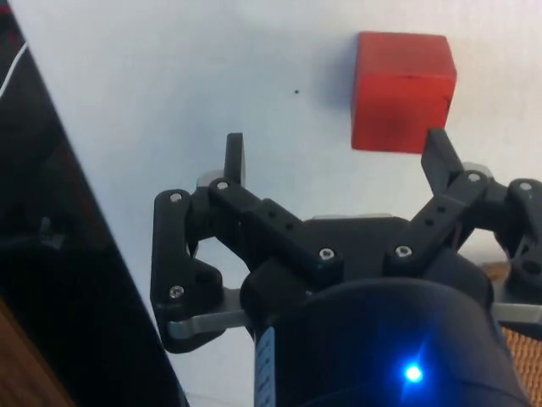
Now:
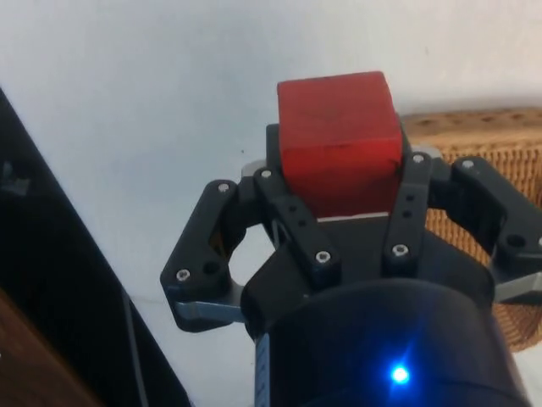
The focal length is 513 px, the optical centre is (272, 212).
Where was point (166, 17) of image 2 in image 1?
[277, 167]
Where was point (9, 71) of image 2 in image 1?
[115, 200]
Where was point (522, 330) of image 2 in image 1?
out of view
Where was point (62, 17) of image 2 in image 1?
[177, 161]
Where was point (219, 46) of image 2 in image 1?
[323, 193]
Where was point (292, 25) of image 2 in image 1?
[398, 181]
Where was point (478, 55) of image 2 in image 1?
out of view
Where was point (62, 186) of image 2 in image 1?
[141, 297]
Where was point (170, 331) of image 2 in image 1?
out of view
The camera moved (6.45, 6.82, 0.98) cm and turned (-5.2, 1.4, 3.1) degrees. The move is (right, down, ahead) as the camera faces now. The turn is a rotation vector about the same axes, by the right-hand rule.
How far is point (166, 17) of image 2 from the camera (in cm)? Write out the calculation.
Match in image 1: (277, 167)
Lens distortion: small
Corrected for the turn = (277, 167) rotated by (5.2, -1.4, -3.1) degrees = (261, 120)
Shift in y = 120 − 17 = 103 px
Pixels from centre = 120 − 212 = -92 px
Depth = (focal length × move down − pixels from centre × move ahead) / shift = (513 × 6.82 − (-92) × 0.98) / 103 = (3498.66 − (-90.16)) / 103 = 3588.82 / 103 = 34.8 cm
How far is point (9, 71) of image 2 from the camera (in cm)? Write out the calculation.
Match in image 1: (115, 200)
Lens distortion: small
Corrected for the turn = (115, 200) rotated by (5.2, -1.4, -3.1) degrees = (99, 162)
Shift in y = 162 − 71 = 91 px
Pixels from centre = 162 − 212 = -50 px
Depth = (focal length × move down − pixels from centre × move ahead) / shift = (513 × 6.82 − (-50) × 0.98) / 91 = (3498.66 − (-49)) / 91 = 3547.66 / 91 = 39.0 cm
